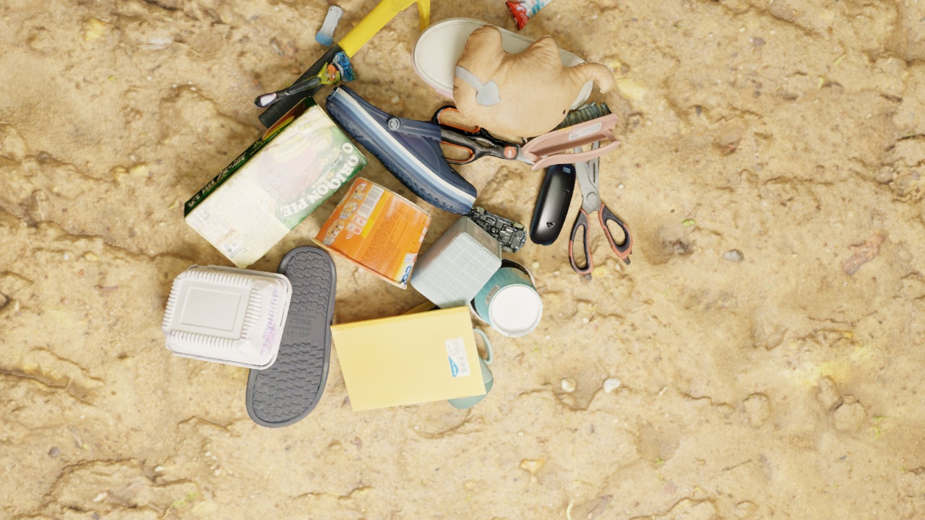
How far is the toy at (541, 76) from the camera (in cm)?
90.8
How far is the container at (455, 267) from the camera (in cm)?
97.4
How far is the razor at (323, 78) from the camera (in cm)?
90.4
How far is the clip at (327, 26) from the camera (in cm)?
93.6
